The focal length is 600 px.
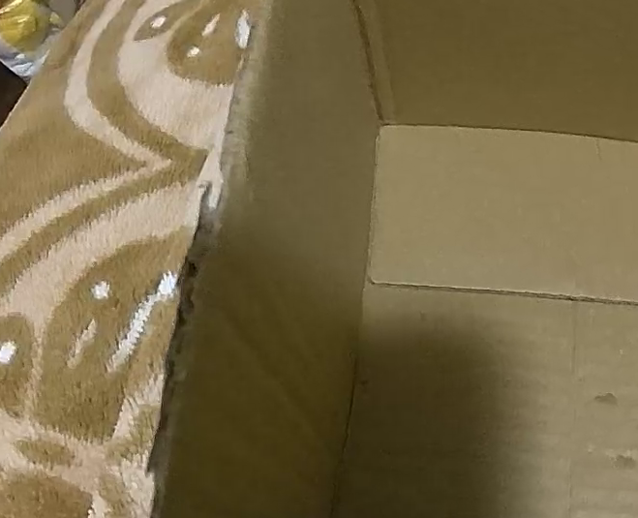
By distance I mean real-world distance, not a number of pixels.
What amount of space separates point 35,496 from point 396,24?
0.687ft

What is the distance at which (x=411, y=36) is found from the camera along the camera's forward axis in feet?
0.600

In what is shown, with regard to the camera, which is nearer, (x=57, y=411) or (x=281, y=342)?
(x=281, y=342)

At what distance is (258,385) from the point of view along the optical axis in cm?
9.5

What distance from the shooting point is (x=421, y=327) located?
18.0cm

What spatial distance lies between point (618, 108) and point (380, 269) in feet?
0.345

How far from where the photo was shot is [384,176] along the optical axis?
210mm

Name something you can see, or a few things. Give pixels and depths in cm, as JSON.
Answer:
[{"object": "box", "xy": [538, 380], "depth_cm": 16.5}, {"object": "fuzzy pile rug", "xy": [54, 303], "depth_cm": 24.0}]

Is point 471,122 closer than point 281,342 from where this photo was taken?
No

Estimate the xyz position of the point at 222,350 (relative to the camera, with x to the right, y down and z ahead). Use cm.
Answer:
(-1.4, 1.3, 8.2)

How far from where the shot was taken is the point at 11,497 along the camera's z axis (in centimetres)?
19.5

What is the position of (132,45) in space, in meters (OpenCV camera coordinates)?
(-0.106, -0.132, 0.332)

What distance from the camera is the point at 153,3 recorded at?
0.358m

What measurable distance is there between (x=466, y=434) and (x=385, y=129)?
115 mm

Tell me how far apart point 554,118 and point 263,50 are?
0.137 metres

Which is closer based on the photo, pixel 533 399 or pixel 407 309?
pixel 533 399

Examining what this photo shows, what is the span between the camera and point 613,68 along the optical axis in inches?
6.88

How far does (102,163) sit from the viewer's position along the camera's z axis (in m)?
0.279
